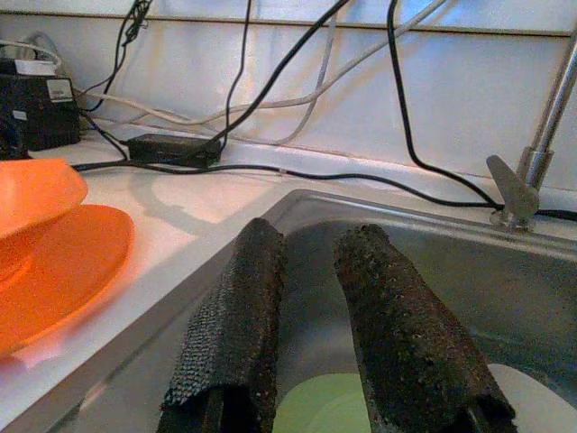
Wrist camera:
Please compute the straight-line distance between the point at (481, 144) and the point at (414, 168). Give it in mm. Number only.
83
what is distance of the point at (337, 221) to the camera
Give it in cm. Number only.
40.1
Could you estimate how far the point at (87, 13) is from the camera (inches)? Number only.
21.9
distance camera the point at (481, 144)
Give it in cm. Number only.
43.4
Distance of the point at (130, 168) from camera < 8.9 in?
No
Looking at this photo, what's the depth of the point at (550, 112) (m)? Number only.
0.353
